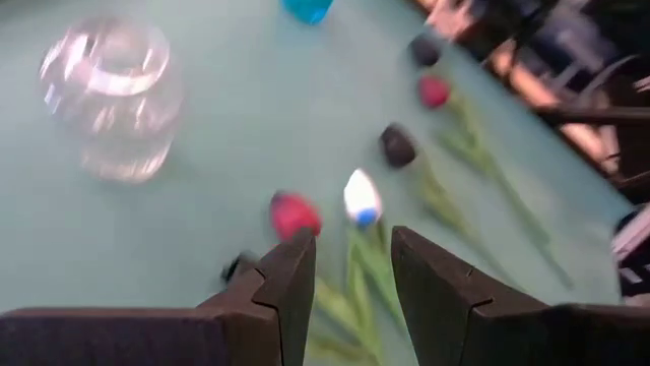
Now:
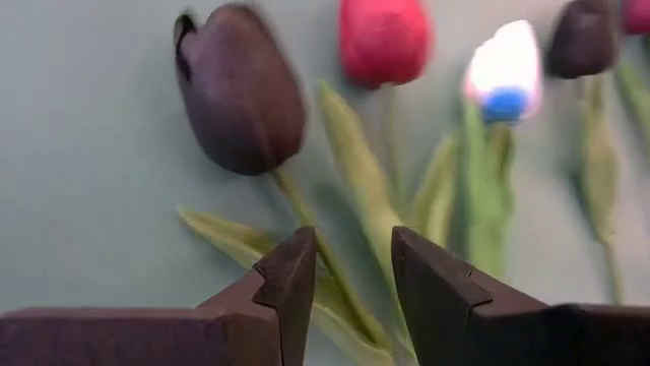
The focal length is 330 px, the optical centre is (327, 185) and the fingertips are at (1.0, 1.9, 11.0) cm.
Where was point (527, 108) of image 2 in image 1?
[377, 214]
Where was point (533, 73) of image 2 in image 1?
[372, 197]
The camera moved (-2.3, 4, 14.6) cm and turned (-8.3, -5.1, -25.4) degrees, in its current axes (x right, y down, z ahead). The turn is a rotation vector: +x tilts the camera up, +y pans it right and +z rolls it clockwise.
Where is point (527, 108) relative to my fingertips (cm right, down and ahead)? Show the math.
Match in image 1: (377, 214)
Lens distortion: small
With the camera's turn undone = (377, 214) rotated by (8.3, 5.1, 25.4) degrees = (399, 193)
Shift in x = 399 − 527 = -128 px
Pixels from centre = 399 − 327 = 72 px
Depth = (focal length × move right − pixels from centre × move ahead) ÷ shift = (330 × (-2.3) − 72 × 14.6) ÷ (-128) = (-759 − 1051.2) ÷ (-128) = -1810.2 ÷ (-128) = 14.1 cm
Right of the camera ≈ 8.7 cm
Down from the camera ≈ -3.3 cm
Offset = (right, down, depth) − fingertips = (8.7, -3.3, 14.1) − (1.0, 1.9, 11.0) = (7.7, -5.2, 3.1) cm
If I closed now, would that point be between the fingertips? no
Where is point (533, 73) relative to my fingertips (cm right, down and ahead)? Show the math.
Match in image 1: (372, 197)
Lens distortion: small
With the camera's turn undone = (372, 197) rotated by (8.3, 5.1, 25.4) degrees = (402, 175)
Shift in x = 402 − 533 = -131 px
Pixels from centre = 402 − 327 = 75 px
Depth = (focal length × move right − pixels from centre × move ahead) ÷ shift = (330 × (-2.3) − 75 × 14.6) ÷ (-131) = (-759 − 1095) ÷ (-131) = -1854 ÷ (-131) = 14.2 cm
Right of the camera ≈ 9.0 cm
Down from the camera ≈ -4.9 cm
Offset = (right, down, depth) − fingertips = (9.0, -4.9, 14.2) − (1.0, 1.9, 11.0) = (8.0, -6.8, 3.2) cm
If I closed now, would that point be between the fingertips? no
